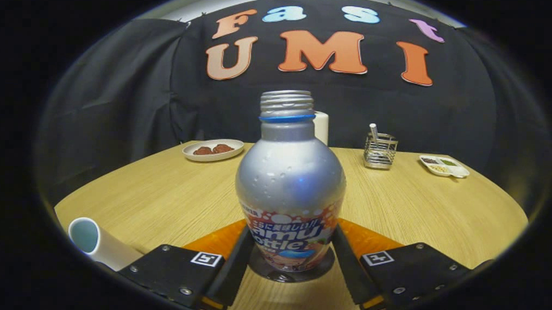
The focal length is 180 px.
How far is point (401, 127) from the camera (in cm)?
59.0
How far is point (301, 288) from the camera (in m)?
0.136
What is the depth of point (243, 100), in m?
0.693
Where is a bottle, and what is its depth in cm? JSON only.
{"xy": [291, 176], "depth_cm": 8.5}
